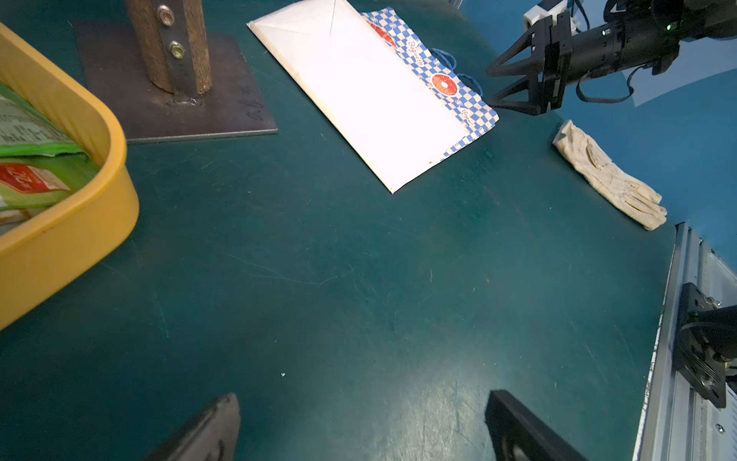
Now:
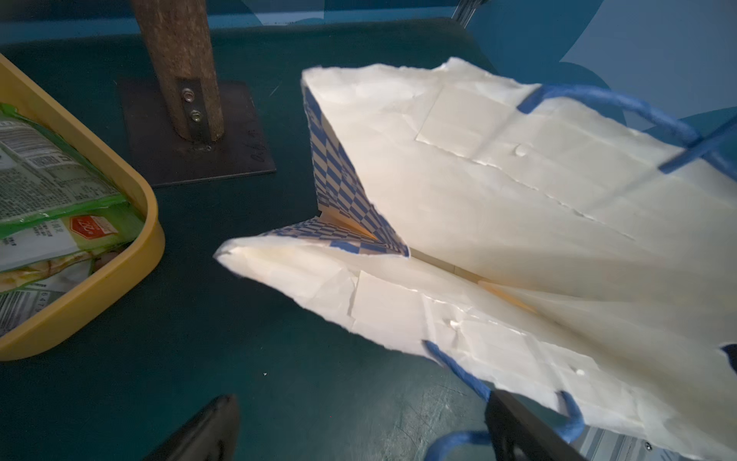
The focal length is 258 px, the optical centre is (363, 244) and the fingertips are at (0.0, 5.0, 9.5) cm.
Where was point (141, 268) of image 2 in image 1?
[106, 235]
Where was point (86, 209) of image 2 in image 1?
[21, 154]
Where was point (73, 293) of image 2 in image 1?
out of view
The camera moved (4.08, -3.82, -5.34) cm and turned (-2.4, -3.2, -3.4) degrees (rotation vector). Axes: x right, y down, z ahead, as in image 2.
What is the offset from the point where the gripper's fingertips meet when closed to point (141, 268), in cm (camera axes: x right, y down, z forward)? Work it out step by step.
Match in image 1: (106, 235)
Lens distortion: small
Without the rotation = (106, 235) rotated by (2.4, 3.2, 3.4) degrees = (134, 211)
Disparity in y = 211 - 268 = -57 px
Pixels from centre = 211 - 244 = -33 px
Depth = (focal length * move down - pixels from centre * move ahead) / disparity = (258 * (-3.82) - (-33) * (-5.34)) / (-57) = (-985.56 - 176.22) / (-57) = -1161.78 / (-57) = 20.4 cm
Right of the camera: about -17.6 cm
Down from the camera: about 1.7 cm
Offset = (right, down, depth) - fingertips = (-17.6, 1.7, 20.4) - (0.0, 5.0, 9.5) = (-17.6, -3.3, 10.9) cm
Between the fingers? no
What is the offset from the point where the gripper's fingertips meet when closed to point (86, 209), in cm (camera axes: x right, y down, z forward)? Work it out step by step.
Match in image 1: (21, 154)
Lens distortion: small
Without the rotation = (21, 154) rotated by (2.4, 3.2, 3.4) degrees = (59, 129)
Disparity in y = 129 - 209 = -80 px
Pixels from centre = 129 - 244 = -115 px
Depth = (focal length * move down - pixels from centre * move ahead) / disparity = (258 * (-3.82) - (-115) * (-5.34)) / (-80) = (-985.56 - 614.1) / (-80) = -1599.66 / (-80) = 20.0 cm
Right of the camera = (x - centre x) * depth / focal length = (86 - 363) * 20.0 / 258 = -21.5 cm
Down from the camera = (y - centre y) * depth / focal length = (209 - 244) * 20.0 / 258 = -2.7 cm
Offset = (right, down, depth) - fingertips = (-21.5, -2.7, 20.0) - (0.0, 5.0, 9.5) = (-21.5, -7.7, 10.5) cm
Between the fingers? no
